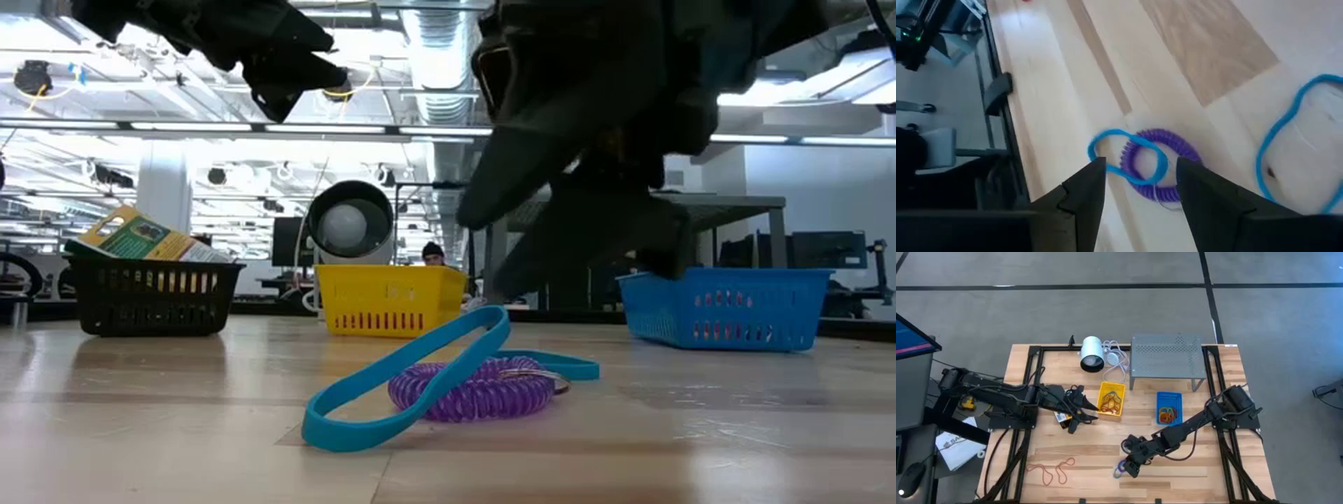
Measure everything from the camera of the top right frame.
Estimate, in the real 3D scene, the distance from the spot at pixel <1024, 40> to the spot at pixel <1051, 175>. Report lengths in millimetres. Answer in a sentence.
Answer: My estimate is 162 millimeters.
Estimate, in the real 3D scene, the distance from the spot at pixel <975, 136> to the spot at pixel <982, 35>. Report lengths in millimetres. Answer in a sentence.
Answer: My estimate is 2148 millimeters.
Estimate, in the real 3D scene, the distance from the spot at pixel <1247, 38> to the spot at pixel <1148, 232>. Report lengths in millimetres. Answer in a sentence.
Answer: My estimate is 135 millimeters.
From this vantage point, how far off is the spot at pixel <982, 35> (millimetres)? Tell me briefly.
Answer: Roughly 336 millimeters.
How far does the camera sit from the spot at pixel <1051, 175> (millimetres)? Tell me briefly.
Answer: 214 millimeters.
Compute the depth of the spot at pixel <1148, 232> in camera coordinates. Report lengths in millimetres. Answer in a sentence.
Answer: It's about 152 millimeters away.
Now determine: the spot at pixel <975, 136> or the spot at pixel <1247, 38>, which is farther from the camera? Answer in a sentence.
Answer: The spot at pixel <975, 136> is deeper.
